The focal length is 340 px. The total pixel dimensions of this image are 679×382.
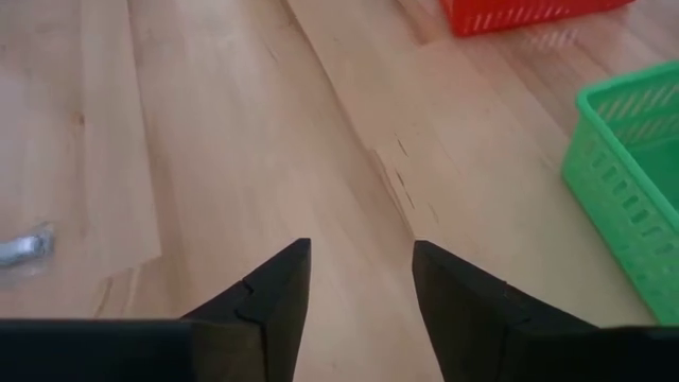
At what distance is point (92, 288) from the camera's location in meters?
0.200

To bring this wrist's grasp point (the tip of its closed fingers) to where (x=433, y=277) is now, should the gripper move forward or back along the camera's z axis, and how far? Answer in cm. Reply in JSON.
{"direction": "back", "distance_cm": 2.0}

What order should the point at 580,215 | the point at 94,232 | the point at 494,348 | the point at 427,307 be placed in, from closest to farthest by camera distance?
the point at 494,348, the point at 427,307, the point at 580,215, the point at 94,232

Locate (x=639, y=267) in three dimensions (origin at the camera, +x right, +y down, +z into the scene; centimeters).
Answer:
(13.4, 3.3, 15.1)

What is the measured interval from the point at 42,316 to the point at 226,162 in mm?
136

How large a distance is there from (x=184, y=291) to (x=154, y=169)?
0.297 ft

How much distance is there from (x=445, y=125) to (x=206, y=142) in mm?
159

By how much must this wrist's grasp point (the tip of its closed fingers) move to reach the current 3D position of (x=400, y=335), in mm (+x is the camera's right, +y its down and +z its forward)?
(21, 51, 58)

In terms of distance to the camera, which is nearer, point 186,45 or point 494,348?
point 494,348

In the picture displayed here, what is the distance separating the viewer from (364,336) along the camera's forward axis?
169 millimetres

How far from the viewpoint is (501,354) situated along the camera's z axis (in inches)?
2.39

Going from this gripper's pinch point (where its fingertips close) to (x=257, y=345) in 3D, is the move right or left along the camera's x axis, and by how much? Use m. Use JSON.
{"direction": "left", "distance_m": 0.023}

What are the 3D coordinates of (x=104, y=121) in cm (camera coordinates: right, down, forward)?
(-17.6, -5.4, 26.0)

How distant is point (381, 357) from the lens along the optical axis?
164 millimetres

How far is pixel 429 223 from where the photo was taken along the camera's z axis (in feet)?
0.625

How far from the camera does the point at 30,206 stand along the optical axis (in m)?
0.234

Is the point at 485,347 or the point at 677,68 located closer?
the point at 485,347

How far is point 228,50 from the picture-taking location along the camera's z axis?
0.277 meters

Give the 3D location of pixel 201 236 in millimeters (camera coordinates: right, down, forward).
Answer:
(-81, 26, 206)

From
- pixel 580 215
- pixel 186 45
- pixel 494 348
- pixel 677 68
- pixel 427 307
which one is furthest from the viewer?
pixel 186 45

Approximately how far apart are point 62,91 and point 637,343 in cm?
37.0

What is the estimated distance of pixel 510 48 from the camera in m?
0.238

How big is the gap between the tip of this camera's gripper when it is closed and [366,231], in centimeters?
8.4

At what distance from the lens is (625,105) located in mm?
157

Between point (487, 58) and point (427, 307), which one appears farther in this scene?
point (487, 58)

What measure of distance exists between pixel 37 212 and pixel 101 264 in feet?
0.233

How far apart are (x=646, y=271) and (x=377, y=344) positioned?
12.2 cm
